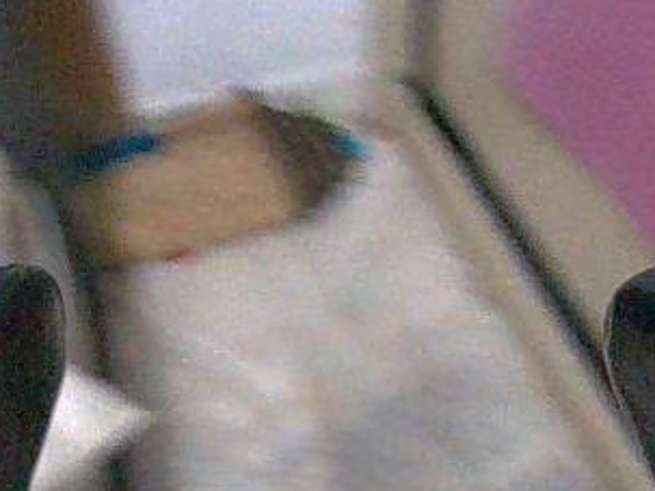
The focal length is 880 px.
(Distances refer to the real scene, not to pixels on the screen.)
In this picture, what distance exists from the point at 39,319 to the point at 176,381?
910 millimetres

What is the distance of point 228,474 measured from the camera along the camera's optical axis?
0.902m

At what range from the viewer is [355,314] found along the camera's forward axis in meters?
1.052

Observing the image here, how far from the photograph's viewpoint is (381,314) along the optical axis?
41.42 inches

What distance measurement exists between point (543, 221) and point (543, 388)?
0.186 meters

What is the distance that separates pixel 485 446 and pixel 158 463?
342 mm

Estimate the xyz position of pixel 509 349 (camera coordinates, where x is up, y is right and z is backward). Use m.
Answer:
(-0.119, 0.207, -1.016)

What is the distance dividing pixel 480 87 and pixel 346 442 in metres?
0.419

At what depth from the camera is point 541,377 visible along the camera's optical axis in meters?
0.974

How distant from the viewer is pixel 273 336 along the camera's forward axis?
3.370ft

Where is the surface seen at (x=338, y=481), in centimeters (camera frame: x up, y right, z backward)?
(-24.1, 1.1, -90.1)

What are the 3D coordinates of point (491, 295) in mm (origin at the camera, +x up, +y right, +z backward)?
(-59, 195, -1060)

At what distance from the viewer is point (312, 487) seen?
0.895 meters

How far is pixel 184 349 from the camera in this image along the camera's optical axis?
1.009 meters

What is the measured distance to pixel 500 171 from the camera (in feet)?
3.291

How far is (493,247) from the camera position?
1.037 meters
